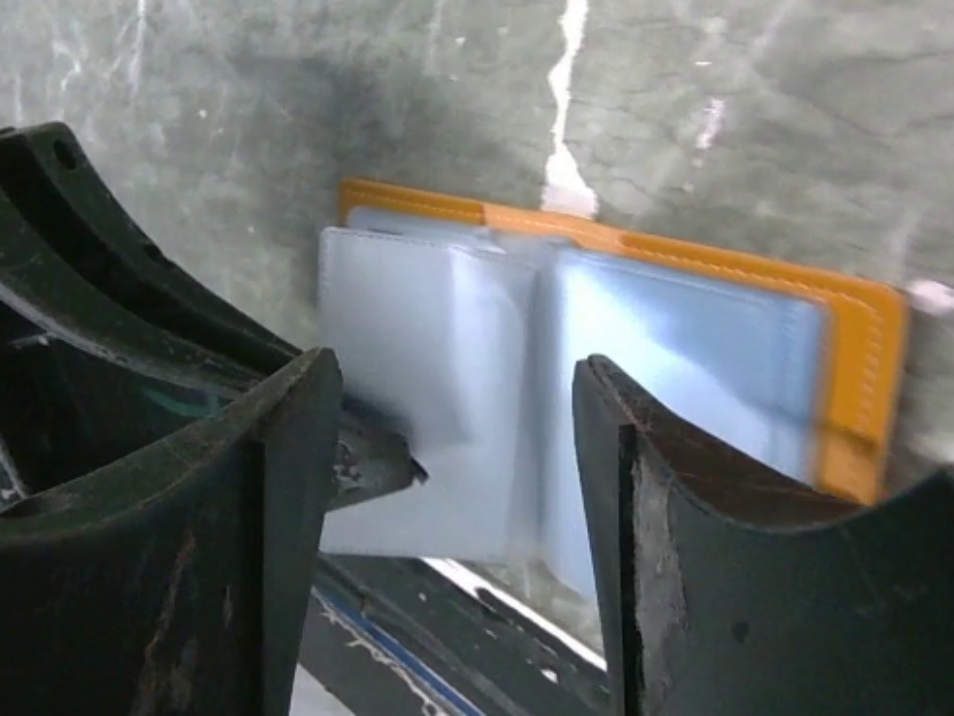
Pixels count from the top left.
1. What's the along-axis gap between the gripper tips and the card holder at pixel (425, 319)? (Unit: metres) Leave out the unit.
0.030
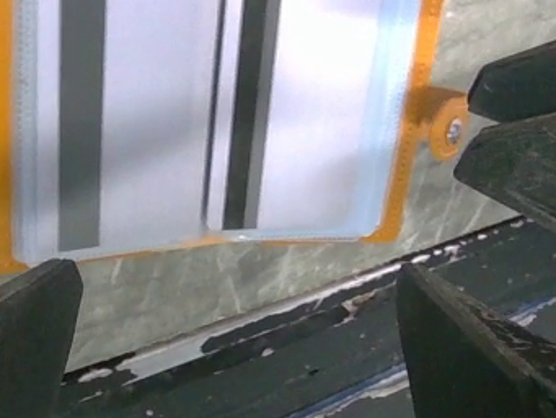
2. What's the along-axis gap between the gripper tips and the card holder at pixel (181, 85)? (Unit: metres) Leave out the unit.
0.070
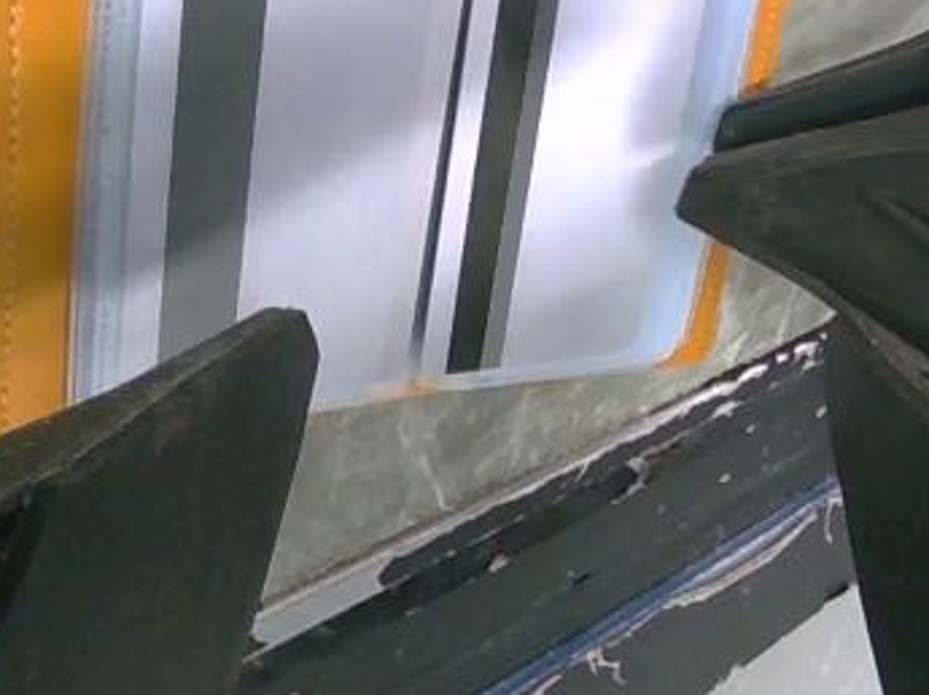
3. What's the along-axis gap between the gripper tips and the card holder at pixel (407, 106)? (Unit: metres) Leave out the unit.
0.060
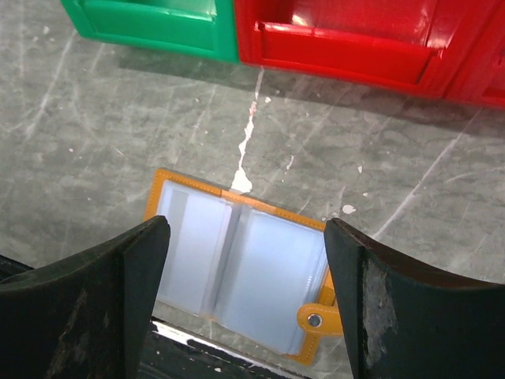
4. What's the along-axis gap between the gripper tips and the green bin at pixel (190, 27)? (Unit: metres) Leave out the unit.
0.112
